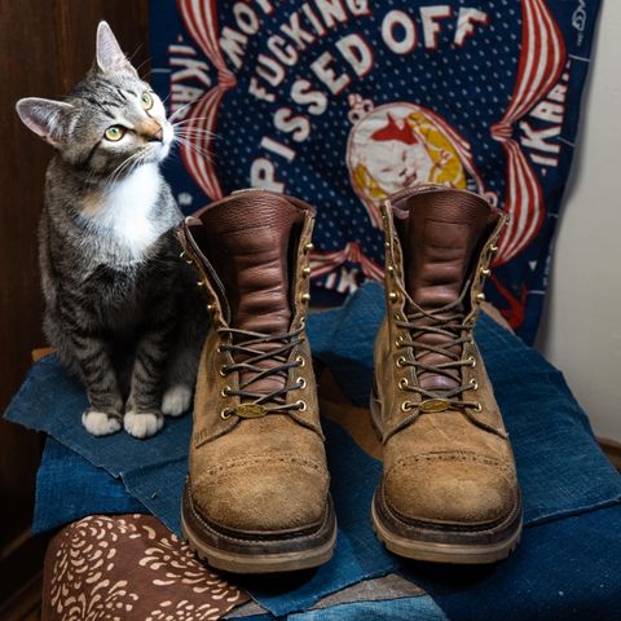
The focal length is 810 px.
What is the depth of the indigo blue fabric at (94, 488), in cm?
81.2
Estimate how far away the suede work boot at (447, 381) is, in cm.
76.1
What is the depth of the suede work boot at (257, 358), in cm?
74.6
